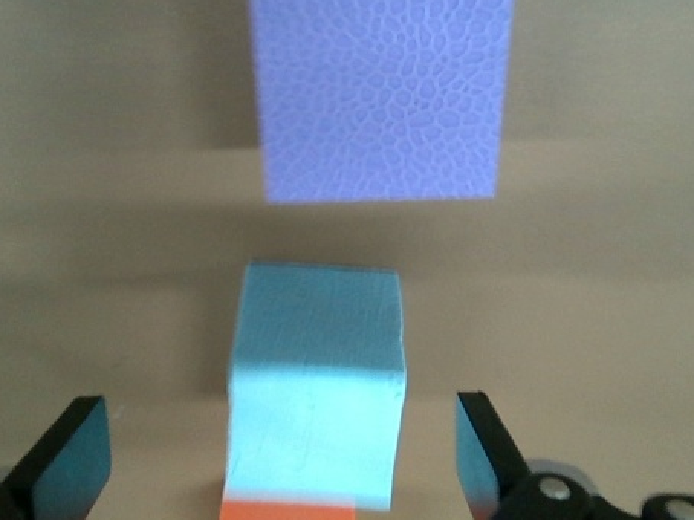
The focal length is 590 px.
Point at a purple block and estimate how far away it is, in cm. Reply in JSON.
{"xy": [381, 42], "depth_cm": 14.3}
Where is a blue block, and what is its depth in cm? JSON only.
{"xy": [320, 367], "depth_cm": 19.1}
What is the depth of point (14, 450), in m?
0.289
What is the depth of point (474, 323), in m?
0.253
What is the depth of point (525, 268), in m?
0.241
